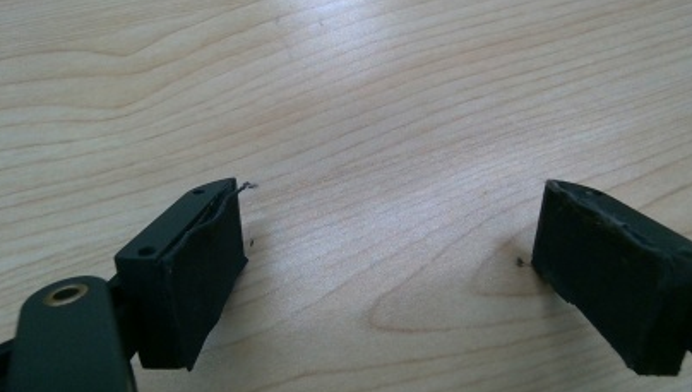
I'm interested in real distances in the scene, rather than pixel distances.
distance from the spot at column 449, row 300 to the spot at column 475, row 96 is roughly 71 millimeters
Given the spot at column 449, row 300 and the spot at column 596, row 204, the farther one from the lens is the spot at column 449, row 300.
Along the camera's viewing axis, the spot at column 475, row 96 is 127 millimeters out.
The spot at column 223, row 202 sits 82 millimeters from the camera.
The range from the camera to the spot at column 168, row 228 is 70 millimeters.
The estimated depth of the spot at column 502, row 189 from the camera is 111 millimeters.
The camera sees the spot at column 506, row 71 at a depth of 132 millimeters.
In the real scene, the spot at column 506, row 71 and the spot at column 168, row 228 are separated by 121 millimeters, point to point.
